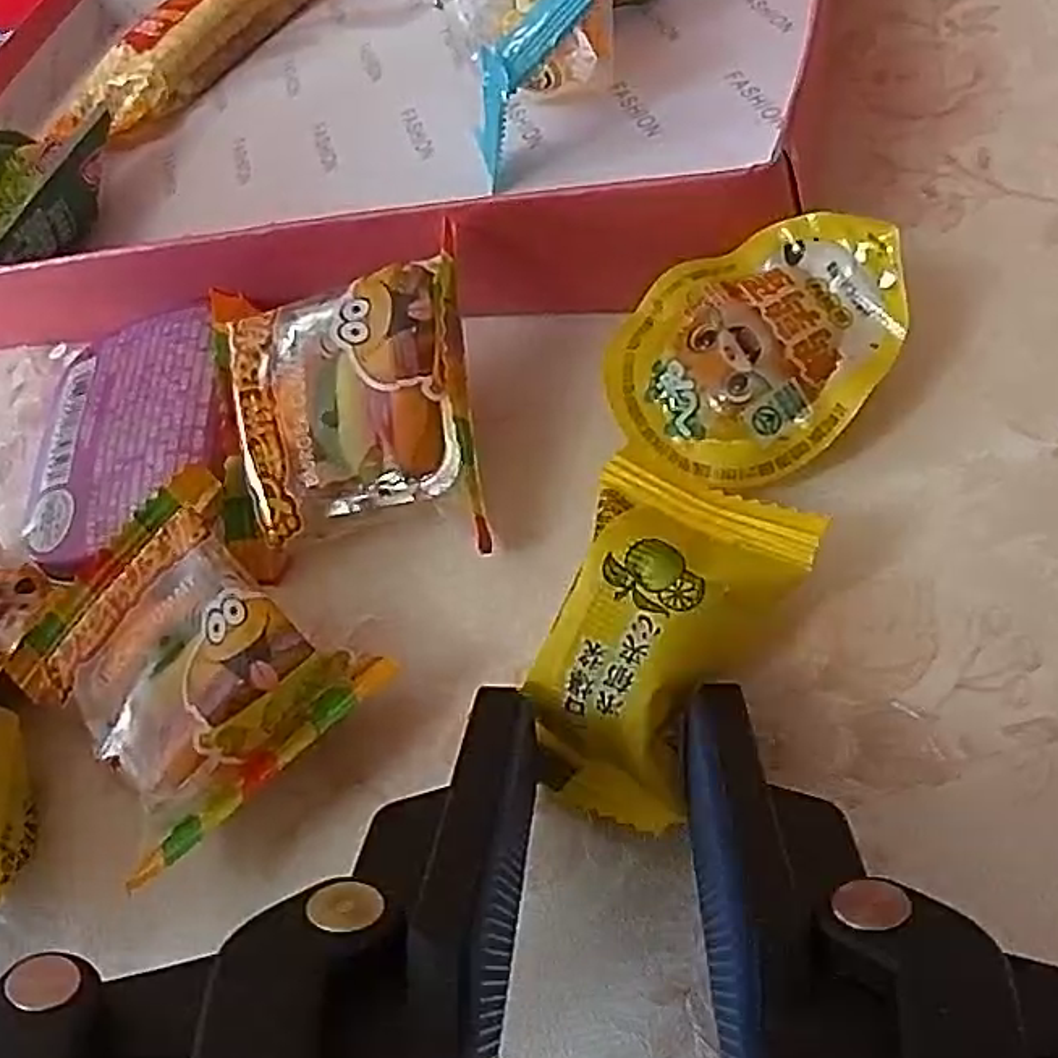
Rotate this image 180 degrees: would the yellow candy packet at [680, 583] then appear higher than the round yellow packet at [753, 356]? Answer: yes
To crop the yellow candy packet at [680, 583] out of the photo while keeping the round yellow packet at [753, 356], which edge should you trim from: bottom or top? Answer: bottom
